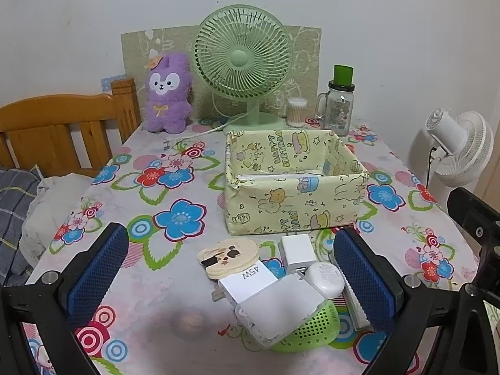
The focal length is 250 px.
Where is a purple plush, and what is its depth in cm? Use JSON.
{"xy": [169, 97], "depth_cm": 64.3}
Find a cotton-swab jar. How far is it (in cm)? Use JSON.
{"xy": [297, 111], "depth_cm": 67.7}
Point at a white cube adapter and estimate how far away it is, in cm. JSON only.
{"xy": [296, 251], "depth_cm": 29.2}
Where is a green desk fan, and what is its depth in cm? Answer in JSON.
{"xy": [244, 65], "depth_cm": 48.5}
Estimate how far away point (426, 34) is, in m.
0.59
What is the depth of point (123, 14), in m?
0.61
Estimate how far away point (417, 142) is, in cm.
79.1
